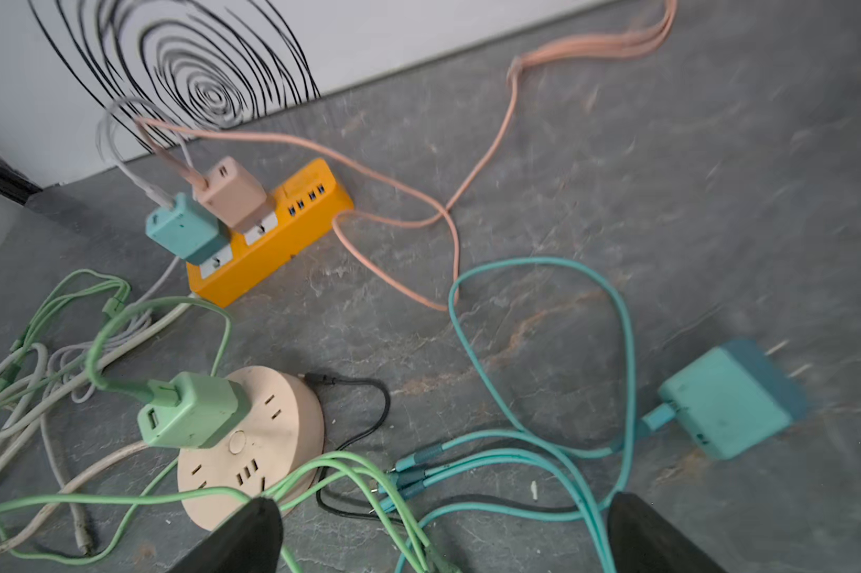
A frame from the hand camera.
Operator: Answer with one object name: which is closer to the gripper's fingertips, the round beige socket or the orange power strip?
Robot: round beige socket
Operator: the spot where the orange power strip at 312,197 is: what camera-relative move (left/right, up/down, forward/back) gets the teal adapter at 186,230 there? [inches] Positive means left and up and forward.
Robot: -3.8, 1.3, 0.9
